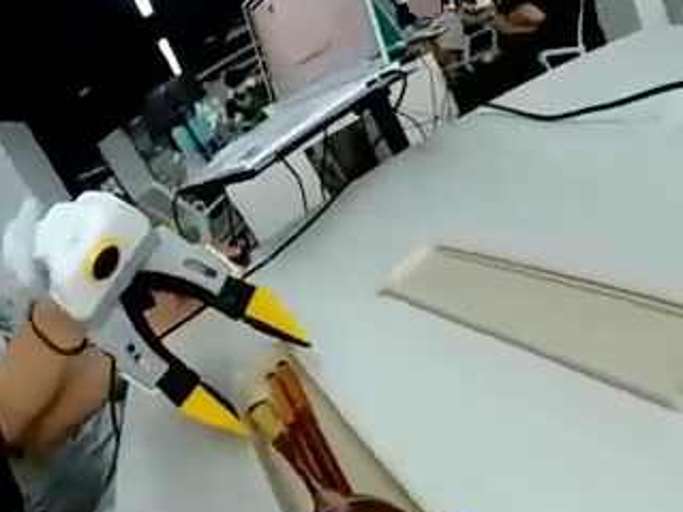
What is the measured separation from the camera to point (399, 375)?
0.795 feet

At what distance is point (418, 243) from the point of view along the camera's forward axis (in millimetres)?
369

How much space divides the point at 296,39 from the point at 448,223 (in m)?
0.492

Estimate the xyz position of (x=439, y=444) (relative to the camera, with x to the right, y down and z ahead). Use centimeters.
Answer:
(4.4, 8.5, 18.7)

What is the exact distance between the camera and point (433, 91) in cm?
191.2

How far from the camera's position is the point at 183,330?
50.2 cm

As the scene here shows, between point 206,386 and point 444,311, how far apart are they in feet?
0.510

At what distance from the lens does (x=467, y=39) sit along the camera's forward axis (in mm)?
2311

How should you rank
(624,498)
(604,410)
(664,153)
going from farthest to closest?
1. (664,153)
2. (604,410)
3. (624,498)

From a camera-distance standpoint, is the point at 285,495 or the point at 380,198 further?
the point at 380,198

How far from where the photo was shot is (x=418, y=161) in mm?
572

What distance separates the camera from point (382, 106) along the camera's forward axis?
2.478 ft

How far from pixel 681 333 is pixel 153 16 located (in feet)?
16.998

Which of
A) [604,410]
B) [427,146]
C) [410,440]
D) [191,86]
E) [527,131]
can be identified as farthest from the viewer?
[191,86]

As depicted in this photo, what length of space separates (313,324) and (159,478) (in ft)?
0.551

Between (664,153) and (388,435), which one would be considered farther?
(664,153)

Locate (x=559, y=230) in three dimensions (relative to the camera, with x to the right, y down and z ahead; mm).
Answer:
(146, -21, 279)

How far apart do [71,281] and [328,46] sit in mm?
532

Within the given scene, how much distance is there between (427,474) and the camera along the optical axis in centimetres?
17.7

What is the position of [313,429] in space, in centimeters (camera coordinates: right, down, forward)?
(-1.7, 9.6, 23.8)

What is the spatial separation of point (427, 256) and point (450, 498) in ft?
0.678

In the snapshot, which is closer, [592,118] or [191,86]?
[592,118]

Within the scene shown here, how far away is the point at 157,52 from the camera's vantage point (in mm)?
4282
